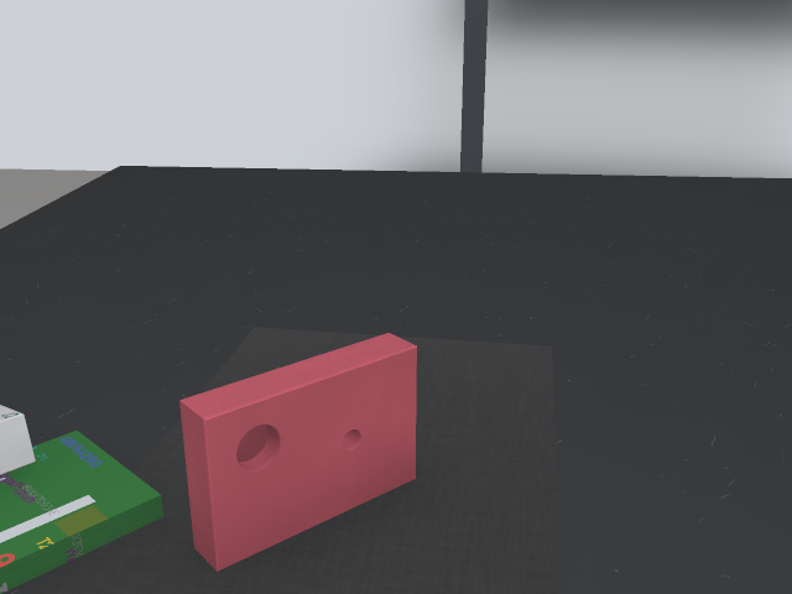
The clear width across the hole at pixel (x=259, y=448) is 2.3 cm.
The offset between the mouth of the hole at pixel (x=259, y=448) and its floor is 1.1 cm.
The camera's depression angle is 21°.
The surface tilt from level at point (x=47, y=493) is 0°.
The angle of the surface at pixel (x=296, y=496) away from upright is 0°.
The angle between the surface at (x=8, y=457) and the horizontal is 78°.
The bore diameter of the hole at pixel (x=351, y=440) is 1.1 cm.
